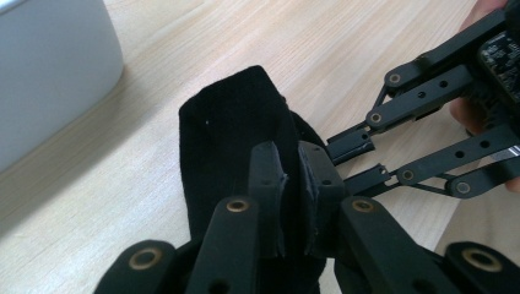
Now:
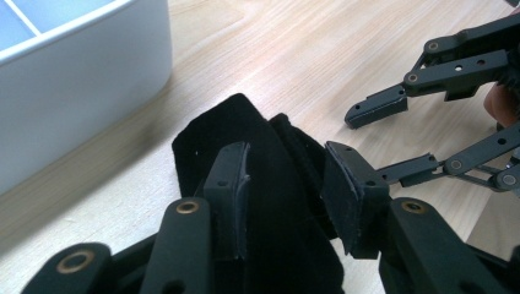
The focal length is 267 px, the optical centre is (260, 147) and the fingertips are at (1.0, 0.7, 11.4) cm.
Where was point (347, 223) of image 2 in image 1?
[308, 222]
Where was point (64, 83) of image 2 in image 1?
out of view
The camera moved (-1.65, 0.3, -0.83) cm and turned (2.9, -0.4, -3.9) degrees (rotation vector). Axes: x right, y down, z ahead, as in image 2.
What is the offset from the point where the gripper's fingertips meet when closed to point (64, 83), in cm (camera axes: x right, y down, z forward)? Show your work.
Same point in image 1: out of view, so can't triangulate
Depth: about 10.3 cm
Right of the camera = (x - centre x) * depth / focal length = (64 - 260) * 10.3 / 267 = -7.6 cm
Down from the camera = (y - centre y) * depth / focal length = (83 - 147) * 10.3 / 267 = -2.5 cm
Offset = (right, down, depth) - fingertips = (-7.6, -2.5, 10.3) - (1.0, 0.7, 11.4) = (-8.6, -3.2, -1.1) cm
If I closed now, would that point be between the fingertips? no
